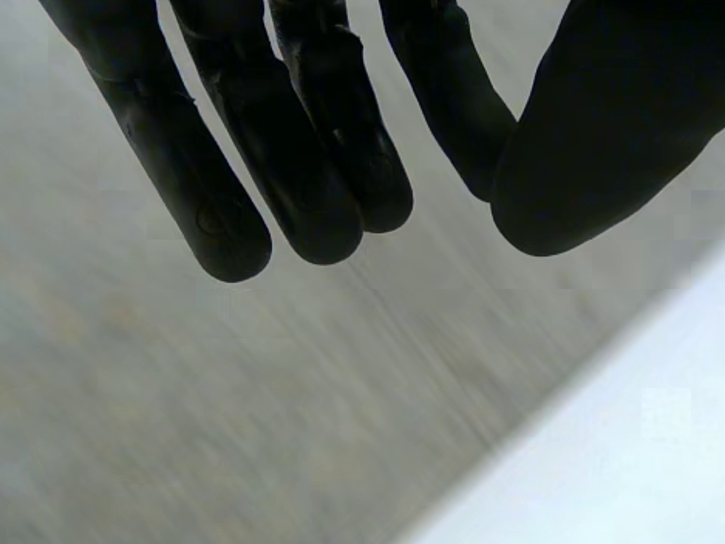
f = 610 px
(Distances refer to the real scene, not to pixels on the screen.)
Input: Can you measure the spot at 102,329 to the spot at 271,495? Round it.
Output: roughly 0.26 m
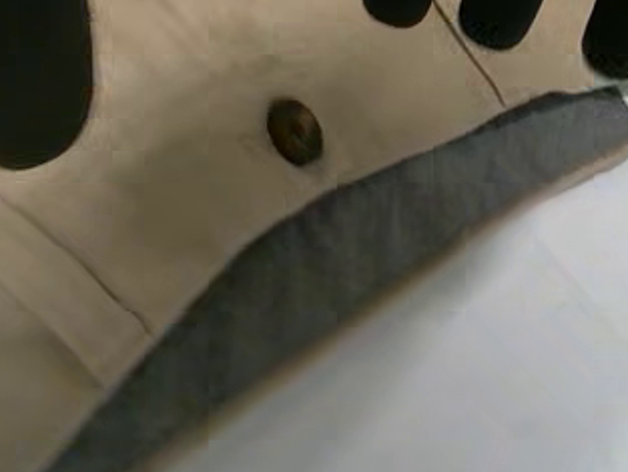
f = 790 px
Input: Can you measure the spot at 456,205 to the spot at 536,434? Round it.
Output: roughly 0.07 m
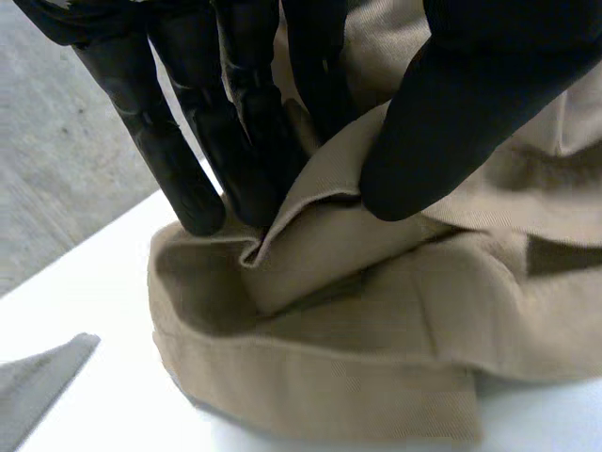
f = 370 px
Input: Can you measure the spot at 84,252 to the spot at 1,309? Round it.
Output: roughly 0.12 m
